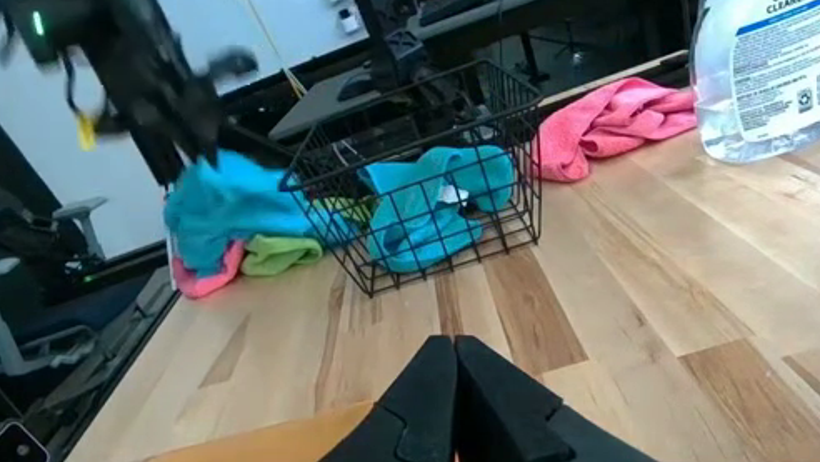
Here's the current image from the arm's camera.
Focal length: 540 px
How far forward until the jaws are level with the blue towel at (409, 246)? -> Approx. 14.1 in.
Is the gripper's aim off the blue towel at (409, 246) by no more than 1.8 in? Reply YES or NO. -> NO.
